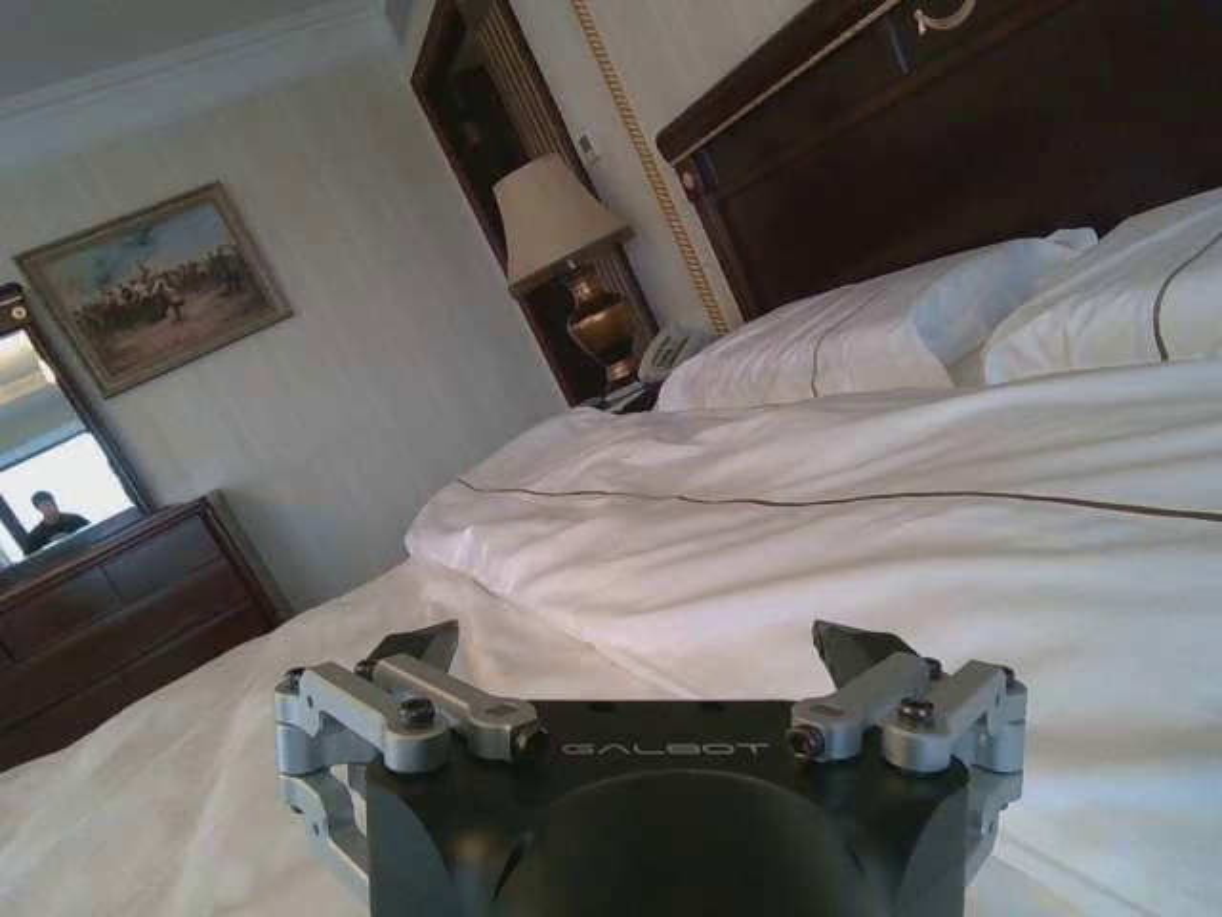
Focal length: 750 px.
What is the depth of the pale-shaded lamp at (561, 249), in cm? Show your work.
Real span: about 57.6 cm
Endpoints: (496, 184), (631, 319)
Span in pixels = sqrt((631 - 496)^2 + (319 - 184)^2) = 191 px
Depth = focal length * real span / span in pixels = 750 * 57.6 / 191 = 226.2 cm
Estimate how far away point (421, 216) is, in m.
3.392
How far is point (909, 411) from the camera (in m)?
0.584
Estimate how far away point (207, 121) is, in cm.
304.6
